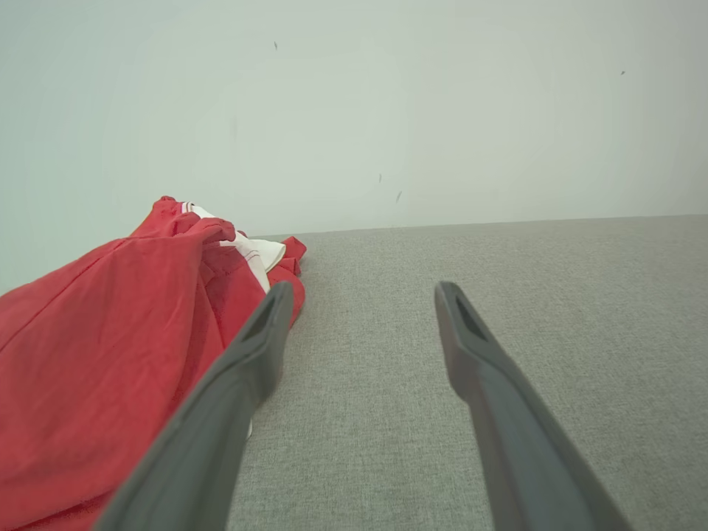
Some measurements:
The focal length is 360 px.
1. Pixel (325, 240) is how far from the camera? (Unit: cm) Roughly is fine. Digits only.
46
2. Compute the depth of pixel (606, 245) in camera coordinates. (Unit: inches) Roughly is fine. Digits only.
16
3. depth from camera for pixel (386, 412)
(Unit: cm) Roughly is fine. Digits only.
23
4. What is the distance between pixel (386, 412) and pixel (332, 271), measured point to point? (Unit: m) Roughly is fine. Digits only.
0.18
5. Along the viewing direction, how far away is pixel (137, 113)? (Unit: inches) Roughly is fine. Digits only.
22
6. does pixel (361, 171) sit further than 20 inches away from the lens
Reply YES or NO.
YES
